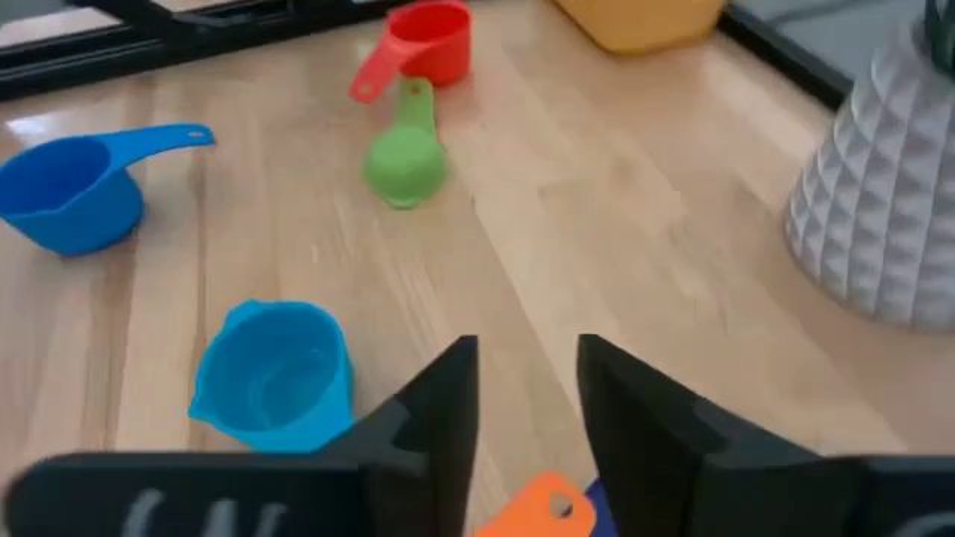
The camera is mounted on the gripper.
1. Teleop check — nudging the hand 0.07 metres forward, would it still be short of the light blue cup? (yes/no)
Yes
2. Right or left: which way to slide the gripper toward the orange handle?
Right
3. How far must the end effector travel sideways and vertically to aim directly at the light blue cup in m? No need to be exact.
0.12 metres left, 0.09 metres down
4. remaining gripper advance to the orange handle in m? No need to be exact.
0.07 metres
